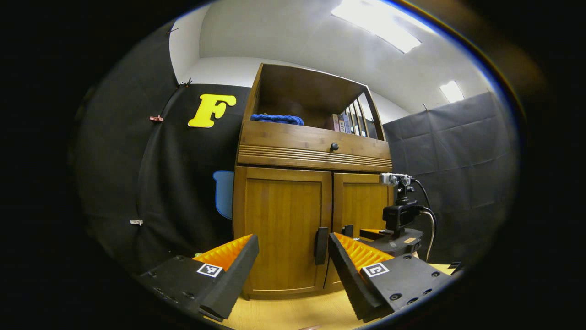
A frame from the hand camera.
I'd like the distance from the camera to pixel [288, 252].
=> 35 cm.
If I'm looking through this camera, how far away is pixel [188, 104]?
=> 78 cm.
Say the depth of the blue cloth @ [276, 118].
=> 48 cm.
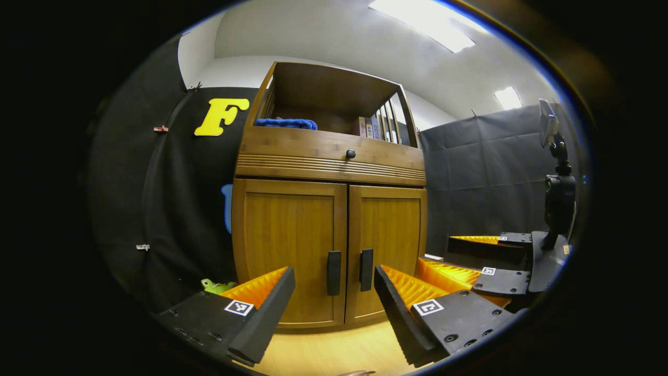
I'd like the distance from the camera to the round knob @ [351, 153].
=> 42 cm.
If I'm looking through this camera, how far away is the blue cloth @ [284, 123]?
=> 44 cm.
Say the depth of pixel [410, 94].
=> 174 cm.
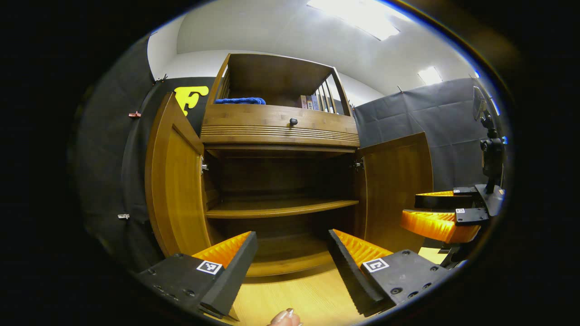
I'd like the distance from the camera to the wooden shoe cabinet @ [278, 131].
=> 43 cm.
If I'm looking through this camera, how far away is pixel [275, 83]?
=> 79 cm.
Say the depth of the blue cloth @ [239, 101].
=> 45 cm.
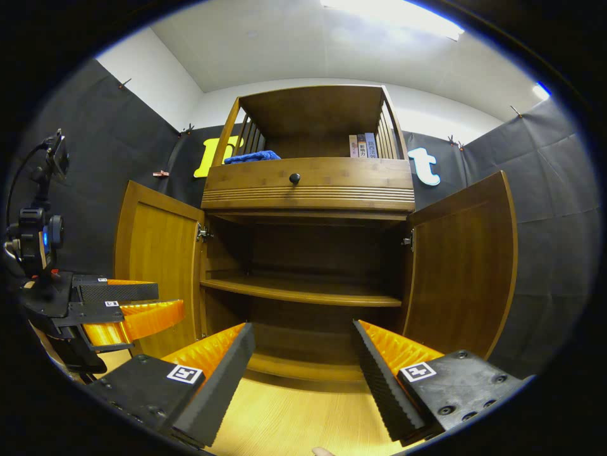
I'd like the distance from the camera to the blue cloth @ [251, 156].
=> 59 cm.
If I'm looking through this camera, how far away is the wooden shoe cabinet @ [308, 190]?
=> 48 cm.
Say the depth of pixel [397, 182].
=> 44 cm.
